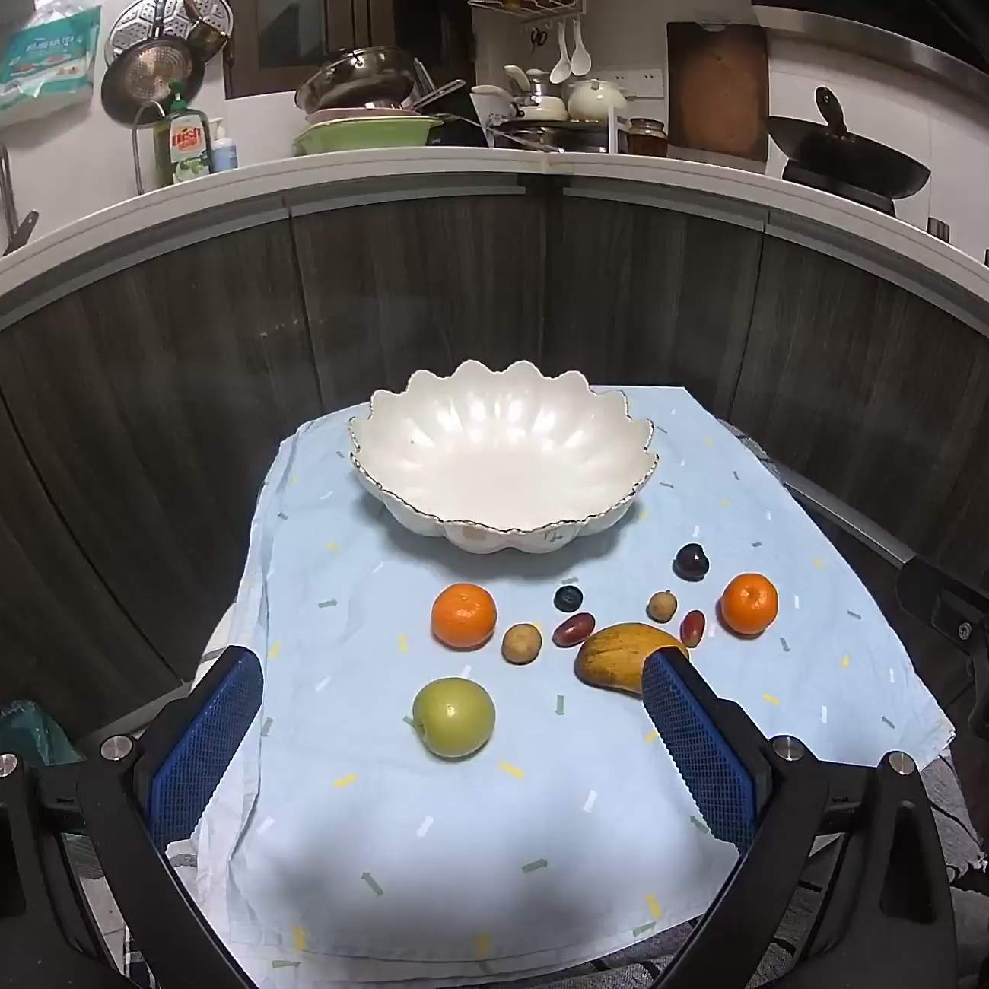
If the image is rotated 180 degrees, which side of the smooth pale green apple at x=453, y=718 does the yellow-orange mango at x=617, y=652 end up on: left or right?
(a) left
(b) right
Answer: (a) left
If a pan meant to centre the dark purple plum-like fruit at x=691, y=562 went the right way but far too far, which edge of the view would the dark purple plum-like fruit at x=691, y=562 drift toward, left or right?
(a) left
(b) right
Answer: (a) left
